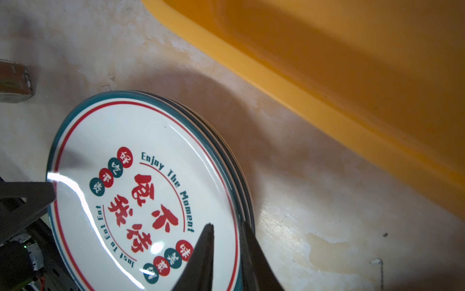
Let me know the depth of the top plate @ (x=136, y=170).
Answer: 14.5cm
Hand frame: the yellow-orange plastic bin @ (x=360, y=64)'s up/down offset from the tool axis?
Answer: Up 8.0cm
lateral offset of the top plate @ (x=136, y=170) from the gripper fingers?
Answer: Left 7.9cm
